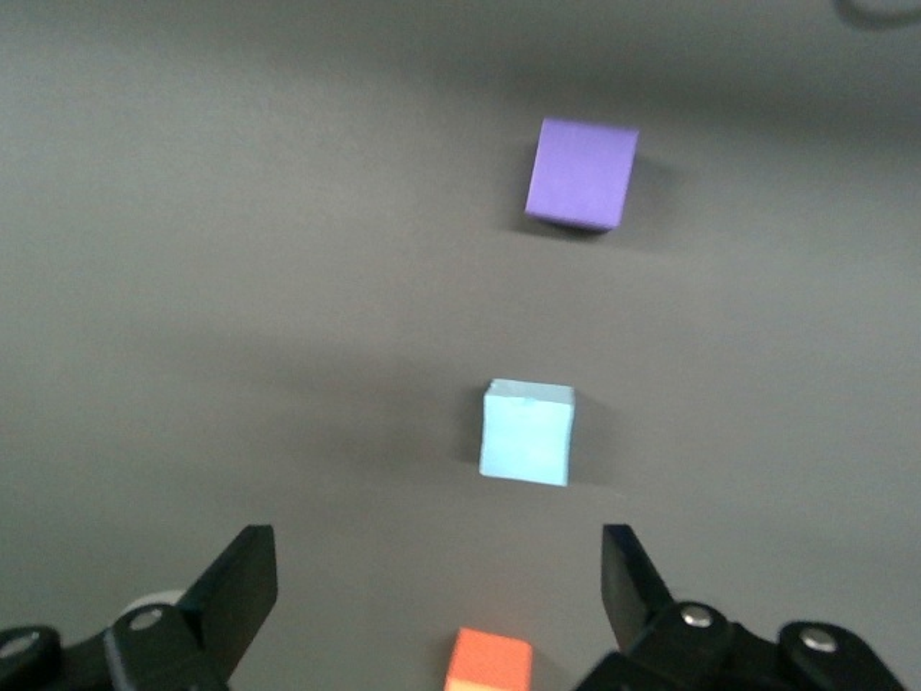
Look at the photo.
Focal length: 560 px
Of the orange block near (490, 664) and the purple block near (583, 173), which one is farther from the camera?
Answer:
The orange block.
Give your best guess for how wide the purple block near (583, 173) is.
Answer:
62 millimetres.
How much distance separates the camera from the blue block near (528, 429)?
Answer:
389 millimetres.
